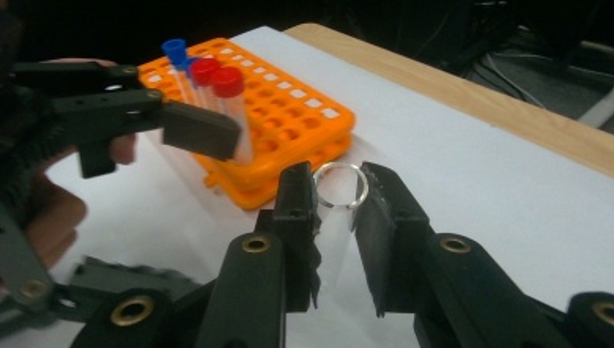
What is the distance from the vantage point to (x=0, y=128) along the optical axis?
5.08 inches

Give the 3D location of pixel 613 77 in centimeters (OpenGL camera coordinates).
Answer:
(132.7, 41.7, -149.6)

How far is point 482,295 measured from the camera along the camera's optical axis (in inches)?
2.25

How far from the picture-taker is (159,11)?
3.341ft

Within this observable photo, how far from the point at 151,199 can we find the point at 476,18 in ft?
5.35

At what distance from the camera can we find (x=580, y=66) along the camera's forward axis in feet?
5.18

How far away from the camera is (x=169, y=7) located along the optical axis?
1.04 m

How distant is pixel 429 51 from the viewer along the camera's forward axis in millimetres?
1461

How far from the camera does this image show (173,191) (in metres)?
0.31

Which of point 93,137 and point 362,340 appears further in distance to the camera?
point 362,340

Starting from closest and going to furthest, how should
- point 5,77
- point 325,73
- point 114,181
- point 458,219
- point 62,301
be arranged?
point 62,301
point 5,77
point 458,219
point 114,181
point 325,73

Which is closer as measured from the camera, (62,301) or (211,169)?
(62,301)

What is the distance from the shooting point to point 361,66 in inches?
19.30

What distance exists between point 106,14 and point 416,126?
36.96 inches

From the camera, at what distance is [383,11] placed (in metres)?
1.43

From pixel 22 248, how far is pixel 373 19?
1.57 metres

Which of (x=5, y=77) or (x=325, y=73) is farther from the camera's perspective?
(x=325, y=73)

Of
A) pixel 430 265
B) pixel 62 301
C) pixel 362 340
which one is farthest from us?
pixel 362 340

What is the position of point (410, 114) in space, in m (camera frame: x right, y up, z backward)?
(0.111, 0.065, -0.371)

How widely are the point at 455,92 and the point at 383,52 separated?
5.48 inches

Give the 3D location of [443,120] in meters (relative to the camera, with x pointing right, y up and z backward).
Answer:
(0.142, 0.056, -0.360)

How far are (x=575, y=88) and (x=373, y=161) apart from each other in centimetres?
160.6

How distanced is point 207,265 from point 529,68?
1.84 m
